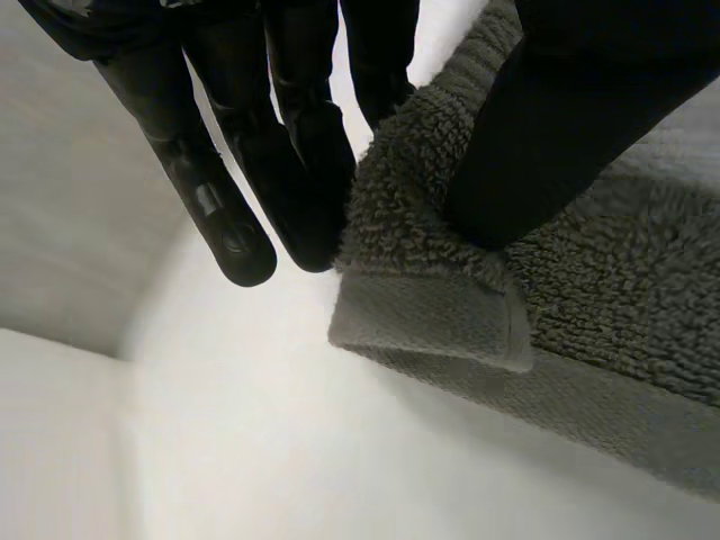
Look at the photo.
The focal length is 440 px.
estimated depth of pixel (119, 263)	59.7 cm
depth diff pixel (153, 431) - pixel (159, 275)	-21.9 cm
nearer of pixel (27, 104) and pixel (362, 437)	pixel (362, 437)
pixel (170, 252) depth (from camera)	62.4 cm
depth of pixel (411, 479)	18.5 cm
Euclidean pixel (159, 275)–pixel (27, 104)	25.0 cm
